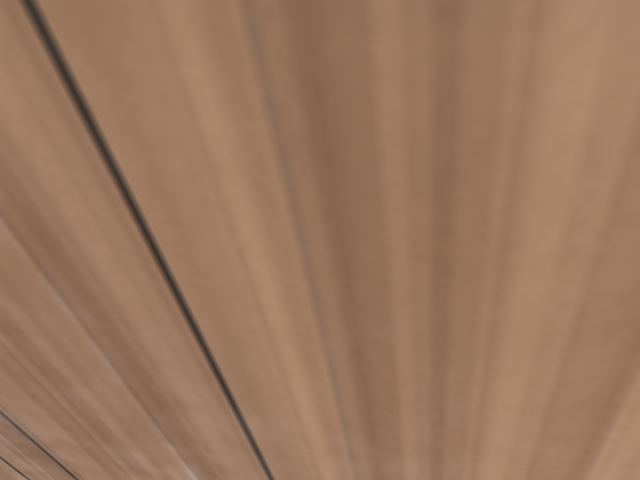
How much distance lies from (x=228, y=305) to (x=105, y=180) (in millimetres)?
116

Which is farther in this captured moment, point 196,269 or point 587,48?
point 196,269

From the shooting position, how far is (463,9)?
19.3 centimetres

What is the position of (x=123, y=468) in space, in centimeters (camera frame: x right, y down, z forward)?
(-24.2, 28.2, 63.8)

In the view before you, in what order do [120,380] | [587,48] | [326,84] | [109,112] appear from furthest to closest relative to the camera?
[120,380], [109,112], [326,84], [587,48]

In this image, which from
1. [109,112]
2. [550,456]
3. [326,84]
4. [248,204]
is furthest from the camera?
[550,456]

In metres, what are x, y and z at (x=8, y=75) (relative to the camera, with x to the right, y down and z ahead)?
(-0.153, -0.081, 0.254)

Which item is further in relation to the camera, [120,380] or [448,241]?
[120,380]

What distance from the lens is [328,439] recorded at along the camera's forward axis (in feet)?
1.550

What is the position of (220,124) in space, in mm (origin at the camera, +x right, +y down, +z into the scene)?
(-48, -56, 251)

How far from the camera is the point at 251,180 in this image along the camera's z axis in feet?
0.892

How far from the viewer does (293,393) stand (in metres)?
0.424

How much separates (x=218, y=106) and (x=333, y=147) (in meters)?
0.057

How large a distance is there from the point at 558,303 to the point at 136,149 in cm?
24.7

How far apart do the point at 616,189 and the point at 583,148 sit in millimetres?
29

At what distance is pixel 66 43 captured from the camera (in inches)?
9.26

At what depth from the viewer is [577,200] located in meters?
0.243

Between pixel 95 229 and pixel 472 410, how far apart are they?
297mm

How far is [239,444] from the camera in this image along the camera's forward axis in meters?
0.519

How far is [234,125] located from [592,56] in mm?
155

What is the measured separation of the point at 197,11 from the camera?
0.699 ft

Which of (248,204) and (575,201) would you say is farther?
(248,204)

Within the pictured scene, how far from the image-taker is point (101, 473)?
66.9cm
